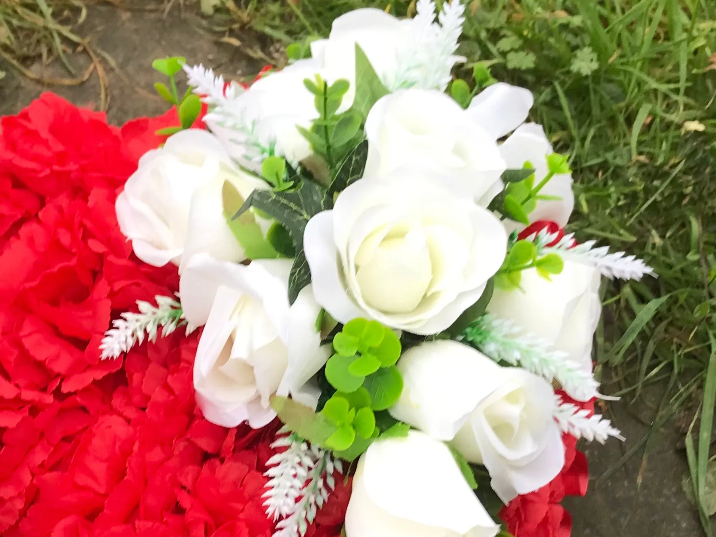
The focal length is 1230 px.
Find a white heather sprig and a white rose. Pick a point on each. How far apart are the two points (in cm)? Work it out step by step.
White heather sprig: at (528, 354), depth ≈ 41.8 cm
White rose: at (403, 252), depth ≈ 40.1 cm
Gap in the image plane ≈ 5.4 cm
Depth gap = 41.8 - 40.1 = 1.7 cm
Total distance = sqrt(gap in the image plane^2 + depth gap^2) = sqrt(5.4^2 + 1.7^2) = 5.7 cm
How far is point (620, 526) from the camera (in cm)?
59.9
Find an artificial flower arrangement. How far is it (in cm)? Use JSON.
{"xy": [233, 385], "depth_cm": 42.7}
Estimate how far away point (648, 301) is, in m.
0.61
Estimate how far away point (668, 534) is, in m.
0.60
